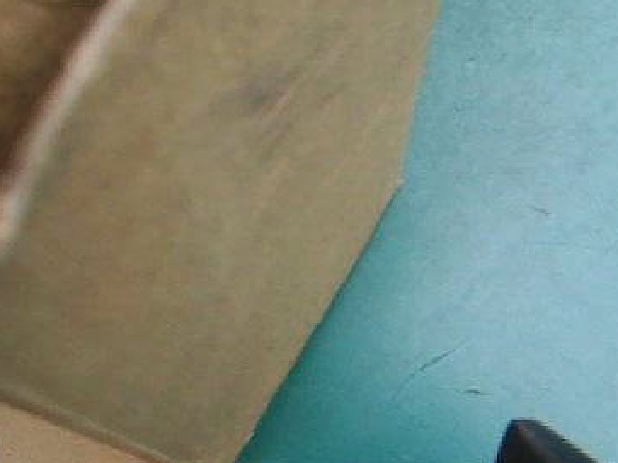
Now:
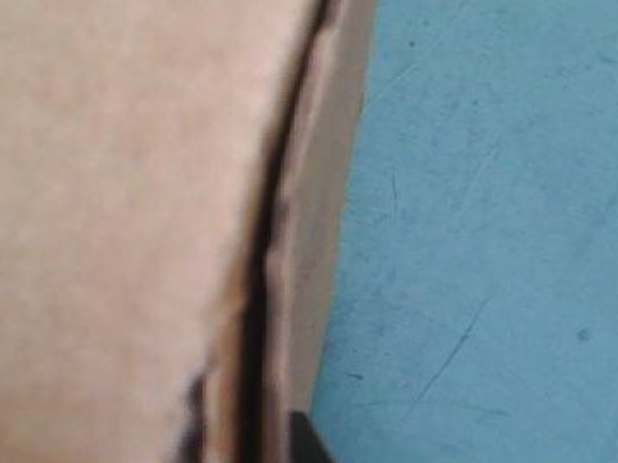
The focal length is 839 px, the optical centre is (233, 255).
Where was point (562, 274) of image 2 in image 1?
out of view
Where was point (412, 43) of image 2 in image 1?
out of view
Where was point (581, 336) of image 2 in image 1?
out of view
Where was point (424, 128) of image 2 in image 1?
out of view
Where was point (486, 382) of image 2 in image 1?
out of view
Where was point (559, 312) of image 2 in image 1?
out of view
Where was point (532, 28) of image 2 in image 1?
out of view
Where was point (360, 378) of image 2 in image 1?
[546, 214]
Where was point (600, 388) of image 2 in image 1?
out of view
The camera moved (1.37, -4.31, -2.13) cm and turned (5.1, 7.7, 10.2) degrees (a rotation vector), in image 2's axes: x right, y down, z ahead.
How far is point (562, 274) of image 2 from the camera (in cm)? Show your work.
Match in image 1: out of view, so can't triangulate
Estimated depth ≈ 28.0 cm
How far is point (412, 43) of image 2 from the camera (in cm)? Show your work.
Match in image 1: out of view, so can't triangulate
Estimated depth ≈ 30.4 cm
